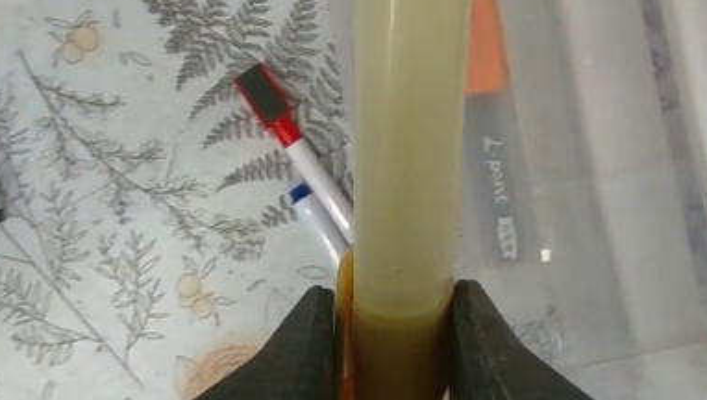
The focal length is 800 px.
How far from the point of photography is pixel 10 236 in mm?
314

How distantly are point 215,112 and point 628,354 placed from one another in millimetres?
182

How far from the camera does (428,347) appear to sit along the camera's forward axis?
0.409 feet

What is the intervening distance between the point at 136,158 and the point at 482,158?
0.145 meters

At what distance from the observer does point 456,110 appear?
11.1 centimetres

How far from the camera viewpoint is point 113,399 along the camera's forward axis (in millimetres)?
318

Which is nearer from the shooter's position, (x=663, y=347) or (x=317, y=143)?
(x=663, y=347)

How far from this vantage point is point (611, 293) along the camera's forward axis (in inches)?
10.74

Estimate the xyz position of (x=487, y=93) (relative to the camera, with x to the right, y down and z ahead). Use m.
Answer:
(0.042, -0.033, 0.248)

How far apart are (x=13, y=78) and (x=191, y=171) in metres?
0.076

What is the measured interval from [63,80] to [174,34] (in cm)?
4.6

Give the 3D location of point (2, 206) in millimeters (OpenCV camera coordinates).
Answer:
(-134, 2, 313)

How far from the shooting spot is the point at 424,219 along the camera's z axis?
0.380 ft

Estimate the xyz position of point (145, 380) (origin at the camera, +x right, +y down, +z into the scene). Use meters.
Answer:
(-0.082, 0.071, 0.320)

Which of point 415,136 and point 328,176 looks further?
point 328,176

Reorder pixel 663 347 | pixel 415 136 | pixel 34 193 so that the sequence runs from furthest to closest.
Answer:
pixel 34 193 > pixel 663 347 > pixel 415 136

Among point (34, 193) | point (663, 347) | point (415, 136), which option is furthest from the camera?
point (34, 193)

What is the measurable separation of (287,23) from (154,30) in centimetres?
5.3

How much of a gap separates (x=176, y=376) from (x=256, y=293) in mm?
45

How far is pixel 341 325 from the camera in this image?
0.130m

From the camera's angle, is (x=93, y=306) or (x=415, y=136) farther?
(x=93, y=306)

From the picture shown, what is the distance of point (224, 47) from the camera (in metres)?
0.326

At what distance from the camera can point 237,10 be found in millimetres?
327
